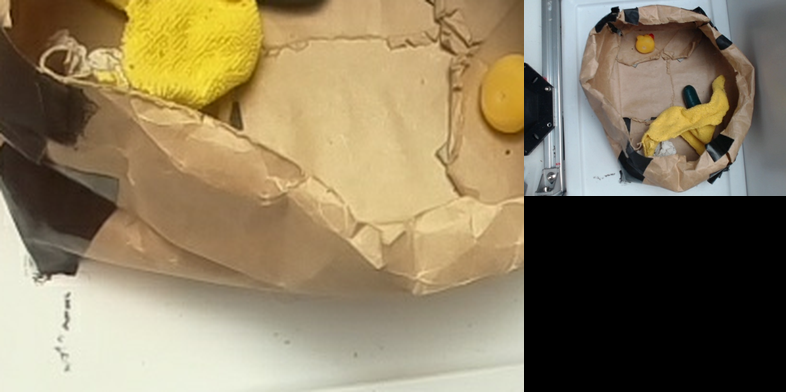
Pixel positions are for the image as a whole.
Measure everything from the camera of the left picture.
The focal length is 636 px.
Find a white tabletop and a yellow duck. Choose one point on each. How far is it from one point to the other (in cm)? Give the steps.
White tabletop: at (271, 348), depth: about 28.8 cm
Yellow duck: at (513, 95), depth: about 27.6 cm
Difference across the image: about 15.5 cm
Depth difference = 28.8 - 27.6 = 1.2 cm
Straight-line distance = sqrt(difference across the image^2 + depth difference^2) = sqrt(15.5^2 + 1.2^2) = 15.5 cm
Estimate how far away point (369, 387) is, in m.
0.285
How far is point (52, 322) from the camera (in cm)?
29.1
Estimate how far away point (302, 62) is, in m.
0.301
